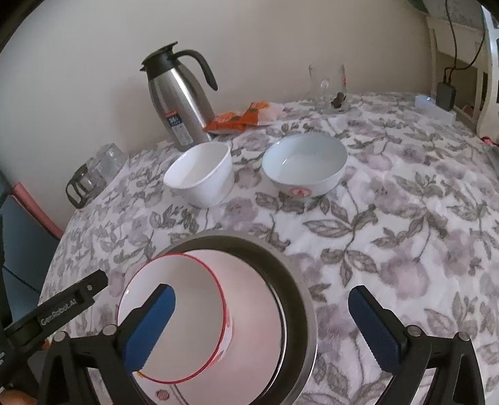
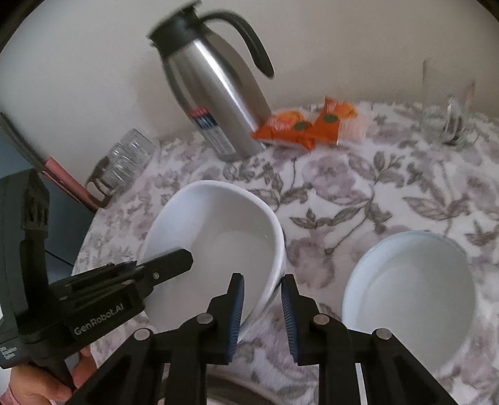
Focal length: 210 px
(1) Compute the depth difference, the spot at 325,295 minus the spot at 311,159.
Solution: Around -109 millimetres.
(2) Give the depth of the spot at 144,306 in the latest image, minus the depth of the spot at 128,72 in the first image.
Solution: -395 millimetres.
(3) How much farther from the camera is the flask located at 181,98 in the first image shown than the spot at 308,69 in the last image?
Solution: 86 millimetres.
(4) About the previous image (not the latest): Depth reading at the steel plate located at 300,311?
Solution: Around 156 millimetres.
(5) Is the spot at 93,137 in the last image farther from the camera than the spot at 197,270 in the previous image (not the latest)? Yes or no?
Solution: Yes.
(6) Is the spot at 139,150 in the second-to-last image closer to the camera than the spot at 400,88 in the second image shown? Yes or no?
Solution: No.
